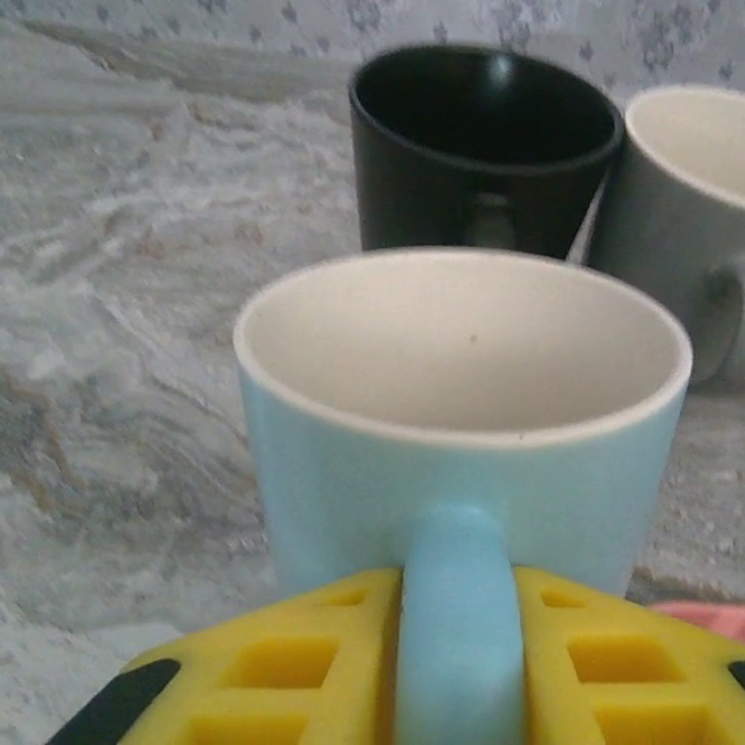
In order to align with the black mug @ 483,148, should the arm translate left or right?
Right
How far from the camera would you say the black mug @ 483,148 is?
22.4 centimetres
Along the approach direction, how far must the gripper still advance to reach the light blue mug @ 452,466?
0.7 centimetres
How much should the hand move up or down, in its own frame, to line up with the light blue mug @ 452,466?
Up by 2.0 centimetres
